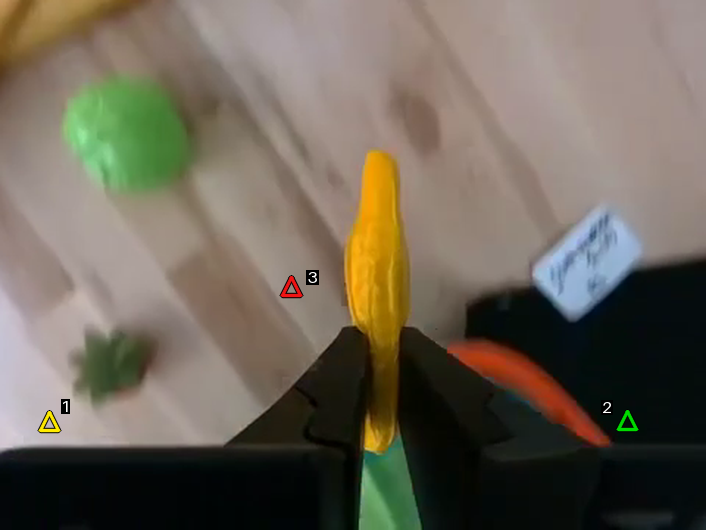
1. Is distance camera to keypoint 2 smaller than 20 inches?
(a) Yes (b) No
a
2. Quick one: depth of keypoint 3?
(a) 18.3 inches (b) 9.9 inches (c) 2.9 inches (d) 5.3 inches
b
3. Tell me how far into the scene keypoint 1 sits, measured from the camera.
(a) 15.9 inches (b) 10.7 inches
b
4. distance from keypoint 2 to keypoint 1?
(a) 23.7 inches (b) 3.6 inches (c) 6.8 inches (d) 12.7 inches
d
